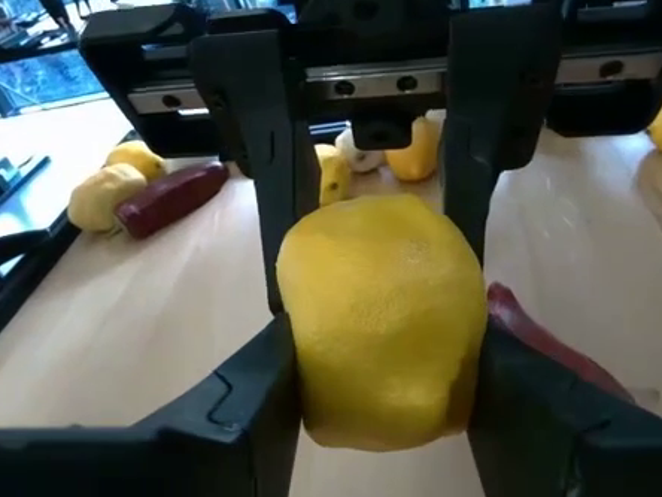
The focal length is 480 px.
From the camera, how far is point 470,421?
0.298 ft

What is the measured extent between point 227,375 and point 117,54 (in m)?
0.117

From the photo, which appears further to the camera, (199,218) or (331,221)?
(199,218)

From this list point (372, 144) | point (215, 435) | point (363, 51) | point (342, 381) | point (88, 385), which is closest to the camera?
point (215, 435)

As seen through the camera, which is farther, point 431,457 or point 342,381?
point 431,457

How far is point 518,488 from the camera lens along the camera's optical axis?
73 mm

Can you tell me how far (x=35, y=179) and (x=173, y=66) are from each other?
3.064 metres

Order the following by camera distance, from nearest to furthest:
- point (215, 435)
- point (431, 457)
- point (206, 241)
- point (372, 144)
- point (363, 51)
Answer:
point (215, 435)
point (363, 51)
point (372, 144)
point (431, 457)
point (206, 241)

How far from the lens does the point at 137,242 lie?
0.466 metres

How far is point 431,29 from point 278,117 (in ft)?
0.170

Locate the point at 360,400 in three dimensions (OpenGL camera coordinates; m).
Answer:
(0.005, -0.027, -0.085)

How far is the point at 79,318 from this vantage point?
39.8 centimetres

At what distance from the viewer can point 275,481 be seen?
0.072 metres

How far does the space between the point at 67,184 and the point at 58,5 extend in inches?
40.19

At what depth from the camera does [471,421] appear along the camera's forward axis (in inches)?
3.55

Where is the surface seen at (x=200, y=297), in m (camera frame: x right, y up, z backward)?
(-0.104, -0.039, -0.387)

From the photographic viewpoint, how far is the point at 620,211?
0.359 metres

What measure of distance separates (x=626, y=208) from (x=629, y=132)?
235mm

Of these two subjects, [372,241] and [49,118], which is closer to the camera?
[372,241]

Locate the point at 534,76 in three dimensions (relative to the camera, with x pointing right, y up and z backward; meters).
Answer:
(0.053, 0.045, -0.124)

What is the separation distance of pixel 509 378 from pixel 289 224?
6.8 cm

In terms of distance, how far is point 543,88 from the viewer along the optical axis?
0.127m

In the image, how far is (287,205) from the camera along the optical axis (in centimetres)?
12.7
